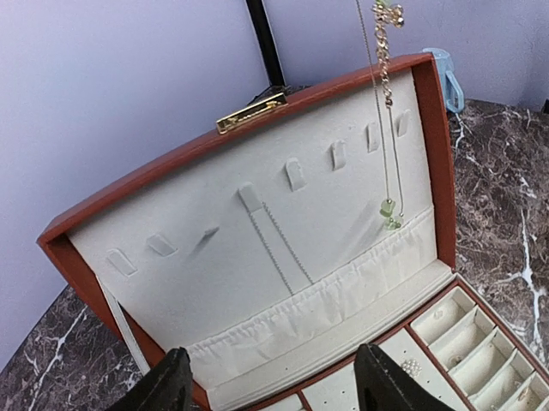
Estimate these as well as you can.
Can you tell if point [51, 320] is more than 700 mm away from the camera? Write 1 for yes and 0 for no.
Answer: 0
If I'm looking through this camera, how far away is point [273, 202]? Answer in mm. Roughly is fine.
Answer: 158 mm
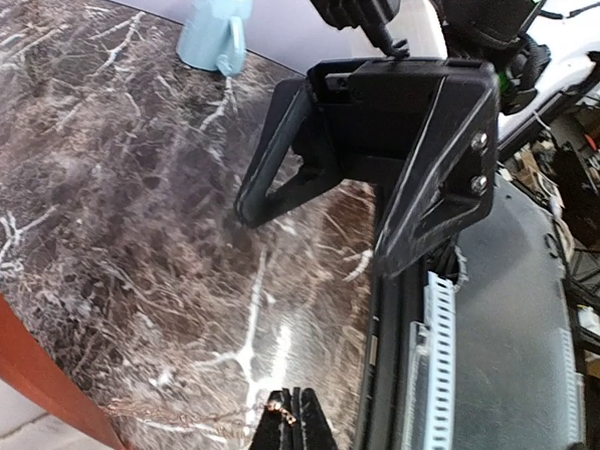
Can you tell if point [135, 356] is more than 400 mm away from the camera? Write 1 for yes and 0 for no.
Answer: 0
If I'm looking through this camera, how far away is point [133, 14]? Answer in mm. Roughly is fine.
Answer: 414 mm
